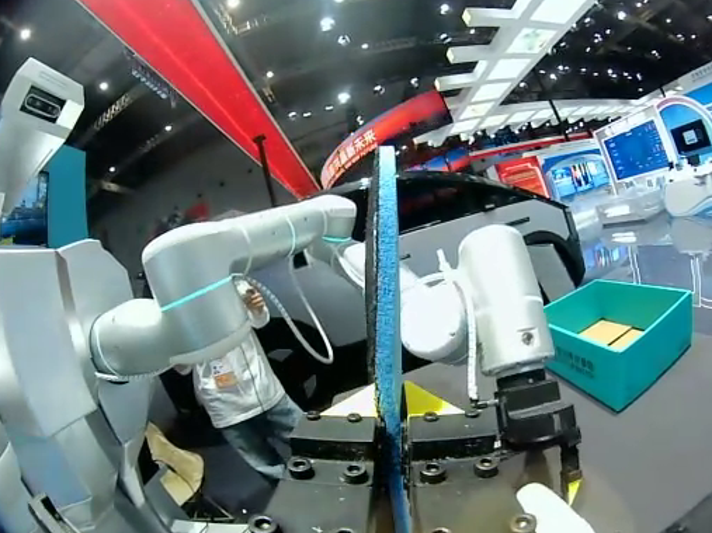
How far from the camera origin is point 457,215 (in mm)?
2702

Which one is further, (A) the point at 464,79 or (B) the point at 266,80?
(A) the point at 464,79

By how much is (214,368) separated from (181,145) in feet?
20.256

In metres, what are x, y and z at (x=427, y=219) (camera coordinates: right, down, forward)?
(0.678, -0.456, 2.774)

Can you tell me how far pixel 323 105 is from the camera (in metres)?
5.911

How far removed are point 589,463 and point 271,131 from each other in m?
6.959

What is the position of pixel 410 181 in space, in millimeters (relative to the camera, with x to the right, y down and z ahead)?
(506, -812, 2724)

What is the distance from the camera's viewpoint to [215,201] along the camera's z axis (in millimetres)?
5872

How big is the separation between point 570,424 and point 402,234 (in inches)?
98.88

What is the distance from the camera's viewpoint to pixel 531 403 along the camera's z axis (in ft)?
0.845

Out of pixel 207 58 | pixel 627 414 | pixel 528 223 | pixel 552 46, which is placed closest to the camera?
pixel 627 414

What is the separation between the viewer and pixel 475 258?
0.346m

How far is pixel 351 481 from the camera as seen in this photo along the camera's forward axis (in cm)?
6.5

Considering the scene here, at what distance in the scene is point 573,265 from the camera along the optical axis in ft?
8.521

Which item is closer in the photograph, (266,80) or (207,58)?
(207,58)

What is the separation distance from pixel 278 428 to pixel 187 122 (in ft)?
19.968

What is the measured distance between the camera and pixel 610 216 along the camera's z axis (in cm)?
443.8
